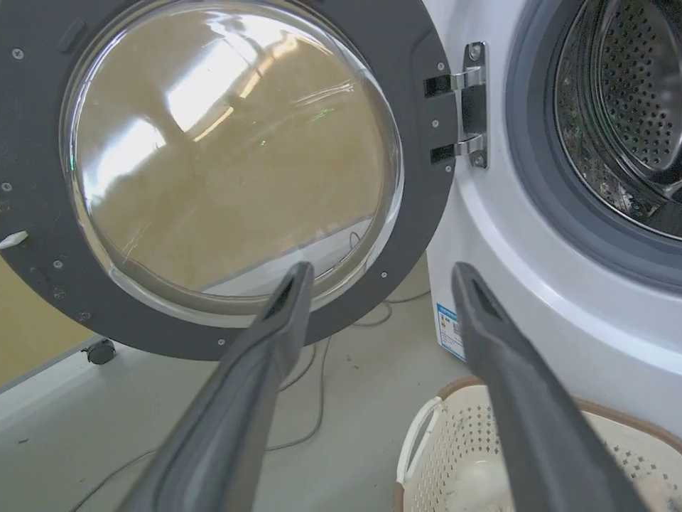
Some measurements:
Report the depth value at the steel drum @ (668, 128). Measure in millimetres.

524mm from the camera.

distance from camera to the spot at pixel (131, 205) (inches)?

13in.

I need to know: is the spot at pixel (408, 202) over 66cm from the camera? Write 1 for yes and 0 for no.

0

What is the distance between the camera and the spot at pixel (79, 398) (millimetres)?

The depth is 855mm.

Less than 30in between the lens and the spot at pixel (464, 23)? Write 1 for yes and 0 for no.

1

